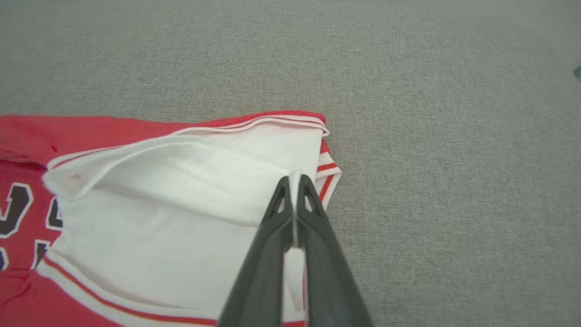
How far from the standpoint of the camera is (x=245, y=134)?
0.168 meters

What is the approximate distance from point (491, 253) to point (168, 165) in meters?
0.226

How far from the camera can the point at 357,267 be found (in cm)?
15.0

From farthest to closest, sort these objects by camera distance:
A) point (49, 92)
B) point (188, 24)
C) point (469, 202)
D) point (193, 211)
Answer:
point (188, 24) → point (49, 92) → point (469, 202) → point (193, 211)

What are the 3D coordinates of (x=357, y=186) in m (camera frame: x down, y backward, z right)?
(0.017, -0.171, 0.049)

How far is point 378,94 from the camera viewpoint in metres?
0.208

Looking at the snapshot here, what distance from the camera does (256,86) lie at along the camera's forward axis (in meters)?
0.205

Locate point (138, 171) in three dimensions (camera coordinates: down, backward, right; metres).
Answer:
(0.005, -0.148, -0.098)

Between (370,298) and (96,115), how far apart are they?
24.7cm

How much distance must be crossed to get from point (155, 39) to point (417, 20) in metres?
0.288

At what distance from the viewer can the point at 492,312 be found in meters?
0.144

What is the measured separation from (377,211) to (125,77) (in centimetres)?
24.1

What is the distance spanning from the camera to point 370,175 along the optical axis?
175 mm

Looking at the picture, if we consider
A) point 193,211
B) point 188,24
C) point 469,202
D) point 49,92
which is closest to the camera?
point 193,211

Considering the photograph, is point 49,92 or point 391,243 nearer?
point 391,243

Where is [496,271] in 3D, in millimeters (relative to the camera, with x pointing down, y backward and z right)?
(72, -153, 137)

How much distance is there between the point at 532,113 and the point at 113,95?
1.242ft

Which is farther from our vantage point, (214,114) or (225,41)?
(225,41)

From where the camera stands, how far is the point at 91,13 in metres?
0.254

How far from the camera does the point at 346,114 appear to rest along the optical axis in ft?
0.646

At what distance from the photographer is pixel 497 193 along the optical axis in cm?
17.5

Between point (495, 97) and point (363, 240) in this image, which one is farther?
point (495, 97)

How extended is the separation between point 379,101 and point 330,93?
0.142ft
